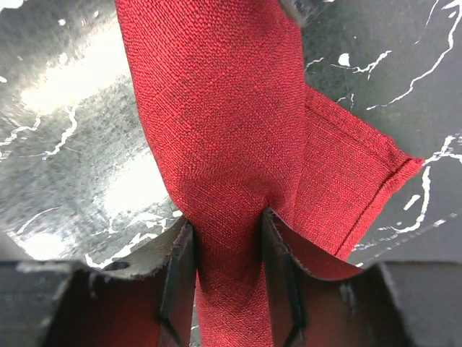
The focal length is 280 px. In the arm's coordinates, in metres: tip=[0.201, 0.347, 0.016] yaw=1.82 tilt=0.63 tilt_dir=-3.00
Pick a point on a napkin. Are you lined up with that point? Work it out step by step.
Napkin: at (216, 123)
Spot straight below the gripper: (230, 213)
Gap right in the picture ~ -0.006 m
Gap up in the picture ~ 0.048 m
Picture right, in the arm's axes = (cos(yaw), sin(yaw)) = (cos(1.82), sin(1.82)) = (-0.247, 0.969)
Picture up, in the arm's axes = (-sin(yaw), cos(yaw)) = (-0.969, -0.247)
Move = gap right * picture right + gap up * picture up = -0.006 * (-0.247, 0.969) + 0.048 * (-0.969, -0.247) = (-0.045, -0.018) m
Goal = tip + move = (0.201, 0.347) + (-0.045, -0.018) = (0.156, 0.329) m
Length of the move = sqrt((-0.045)**2 + (-0.018)**2) = 0.048 m
Lined up (within 0.02 m)? 0.048 >= 0.02, so no
